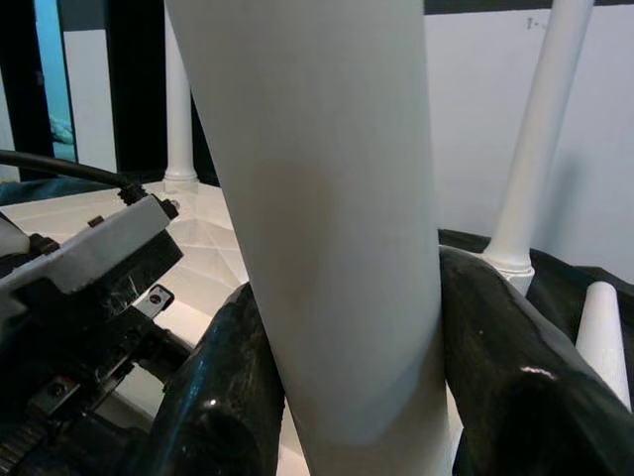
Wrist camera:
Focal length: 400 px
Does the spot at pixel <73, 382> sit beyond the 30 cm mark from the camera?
no

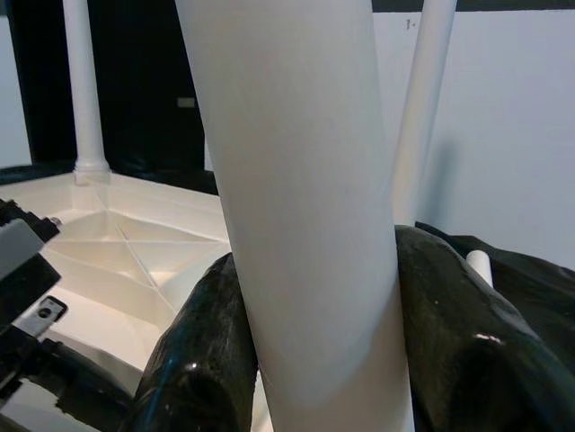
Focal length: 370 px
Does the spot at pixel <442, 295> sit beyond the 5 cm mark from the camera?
yes

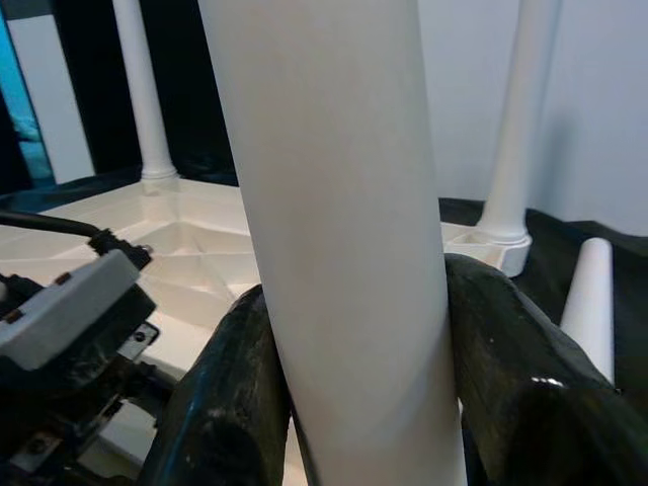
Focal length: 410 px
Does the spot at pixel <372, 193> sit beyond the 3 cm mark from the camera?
yes

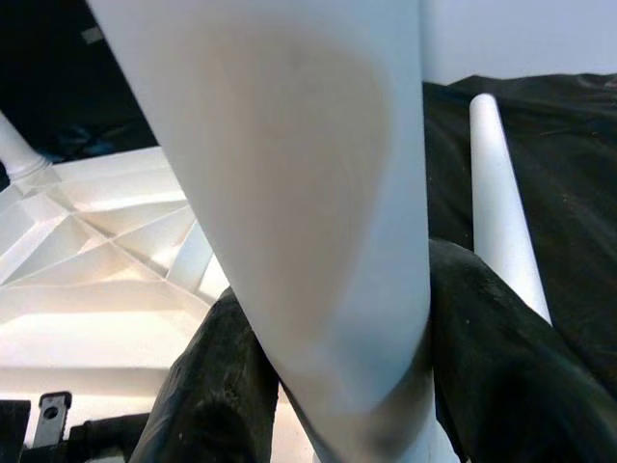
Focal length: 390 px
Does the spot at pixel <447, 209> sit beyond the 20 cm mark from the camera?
yes

